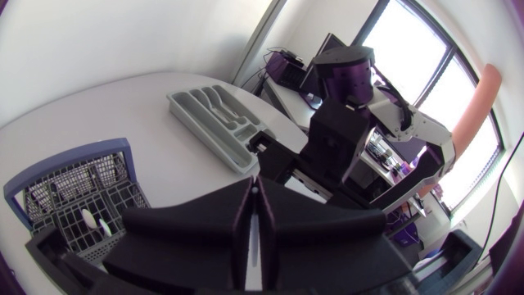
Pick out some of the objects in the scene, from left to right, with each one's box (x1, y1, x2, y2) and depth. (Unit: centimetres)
- gray cutlery tray: [167, 85, 275, 174]; 66.5 cm
- black computer monitor: [300, 33, 346, 99]; 122.2 cm

